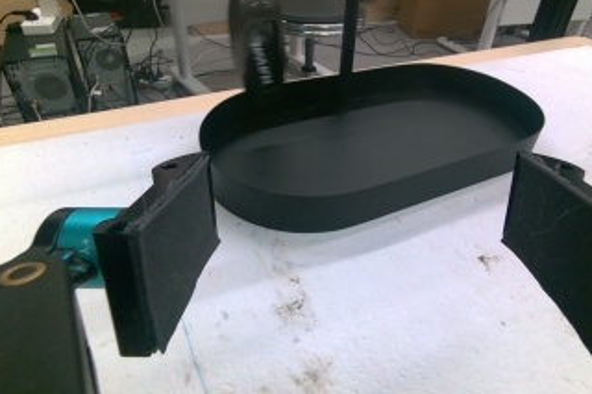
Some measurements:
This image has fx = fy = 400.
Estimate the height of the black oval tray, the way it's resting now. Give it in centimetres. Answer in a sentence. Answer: Its top is 3.3cm up.
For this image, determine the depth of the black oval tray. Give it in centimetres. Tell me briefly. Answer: Looks like 32.5cm.
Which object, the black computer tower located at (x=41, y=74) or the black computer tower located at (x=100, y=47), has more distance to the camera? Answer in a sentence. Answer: The black computer tower located at (x=100, y=47) is deeper.
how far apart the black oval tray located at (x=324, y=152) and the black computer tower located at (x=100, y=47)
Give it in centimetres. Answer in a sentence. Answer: It comes to 139.6cm.
